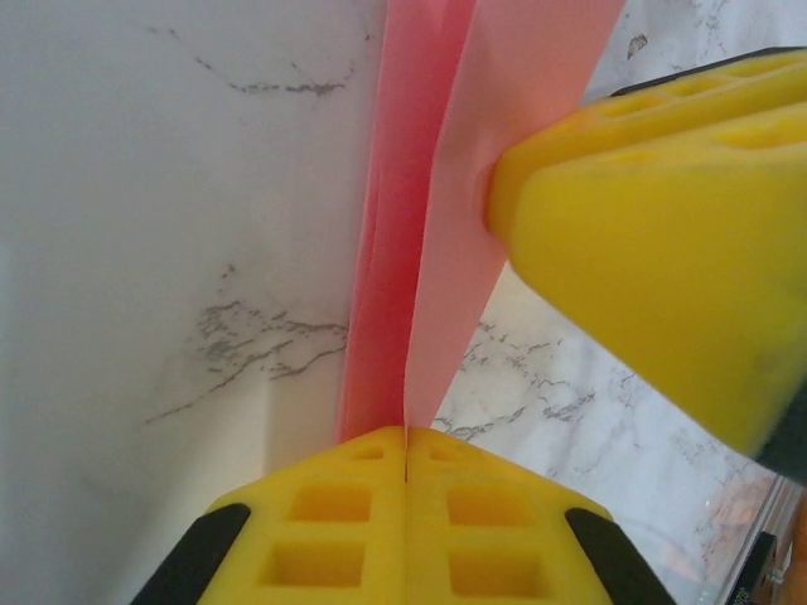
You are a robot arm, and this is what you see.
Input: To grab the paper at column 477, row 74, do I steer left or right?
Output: right
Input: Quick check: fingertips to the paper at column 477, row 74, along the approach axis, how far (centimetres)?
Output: 3.6
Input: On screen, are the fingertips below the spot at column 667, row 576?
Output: no
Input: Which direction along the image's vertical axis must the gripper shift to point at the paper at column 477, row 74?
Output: up
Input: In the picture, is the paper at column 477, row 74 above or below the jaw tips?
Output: above
